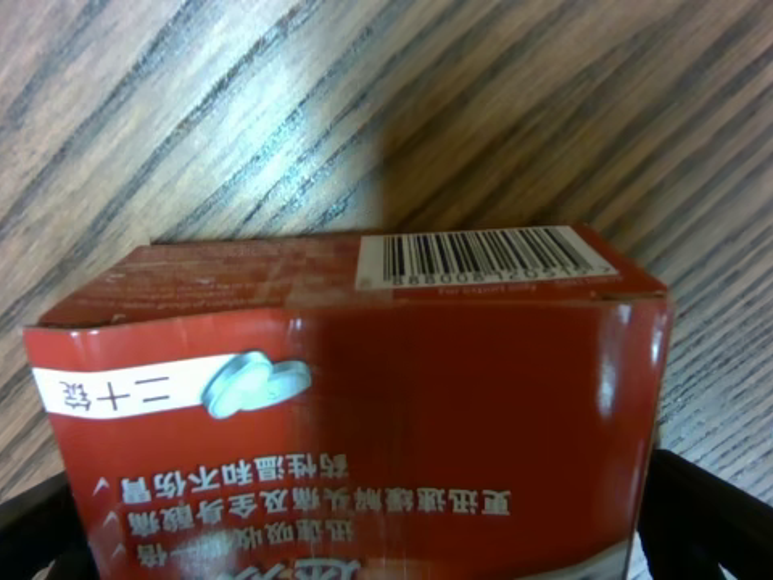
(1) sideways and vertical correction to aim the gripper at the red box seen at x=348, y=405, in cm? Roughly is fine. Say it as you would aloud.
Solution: zero centimetres left; three centimetres up
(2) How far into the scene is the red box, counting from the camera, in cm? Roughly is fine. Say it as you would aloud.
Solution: six centimetres
